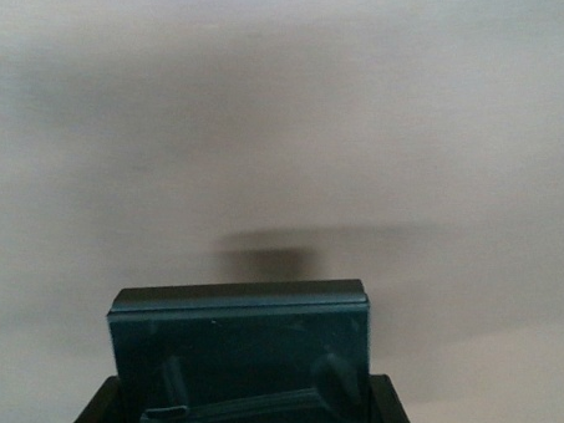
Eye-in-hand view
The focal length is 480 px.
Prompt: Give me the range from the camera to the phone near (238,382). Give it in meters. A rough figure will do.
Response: 0.14 m

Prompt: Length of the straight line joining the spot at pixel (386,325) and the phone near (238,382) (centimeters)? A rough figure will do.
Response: 7 cm

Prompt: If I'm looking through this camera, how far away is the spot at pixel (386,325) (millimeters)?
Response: 189 mm

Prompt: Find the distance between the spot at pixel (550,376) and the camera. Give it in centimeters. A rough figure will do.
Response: 20 cm

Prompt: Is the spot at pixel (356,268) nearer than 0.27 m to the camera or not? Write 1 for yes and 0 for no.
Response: 1

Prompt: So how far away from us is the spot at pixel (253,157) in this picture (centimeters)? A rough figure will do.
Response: 16 cm

